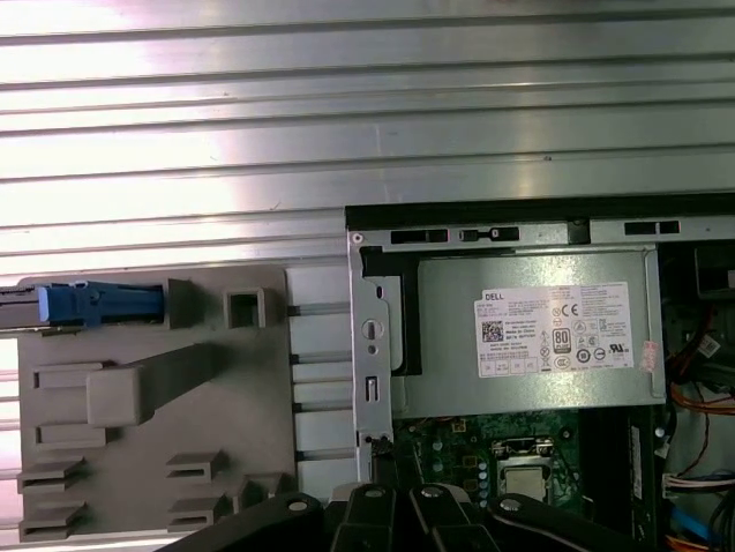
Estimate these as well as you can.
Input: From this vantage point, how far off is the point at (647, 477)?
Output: 12.9 in
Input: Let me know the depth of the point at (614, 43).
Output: 15.5 in
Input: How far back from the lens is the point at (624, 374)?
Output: 8.7 in
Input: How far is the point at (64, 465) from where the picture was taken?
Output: 13.7 in
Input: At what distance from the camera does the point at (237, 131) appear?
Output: 15.1 in
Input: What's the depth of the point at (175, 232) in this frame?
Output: 14.9 in
